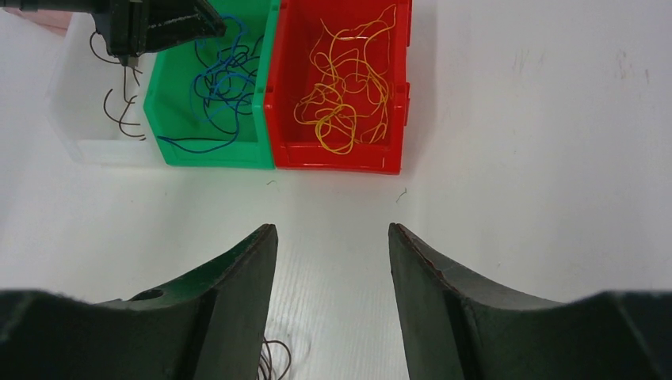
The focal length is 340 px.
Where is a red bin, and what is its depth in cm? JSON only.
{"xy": [295, 134], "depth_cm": 33.7}
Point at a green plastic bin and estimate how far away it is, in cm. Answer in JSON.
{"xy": [173, 123], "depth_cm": 35.0}
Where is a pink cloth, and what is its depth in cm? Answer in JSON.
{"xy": [52, 19], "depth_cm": 45.6}
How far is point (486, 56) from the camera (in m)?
0.357
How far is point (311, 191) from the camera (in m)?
0.353
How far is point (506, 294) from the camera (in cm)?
7.4
